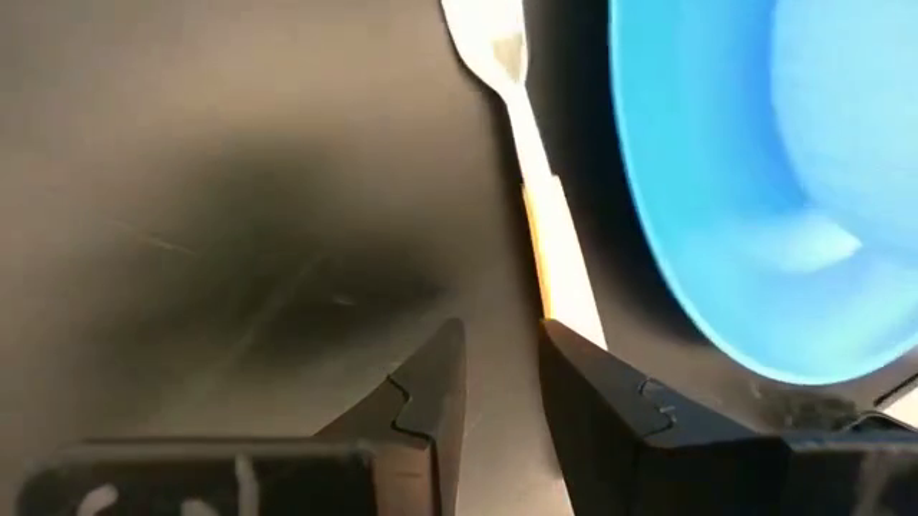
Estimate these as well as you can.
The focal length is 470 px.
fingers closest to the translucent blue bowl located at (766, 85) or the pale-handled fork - The pale-handled fork
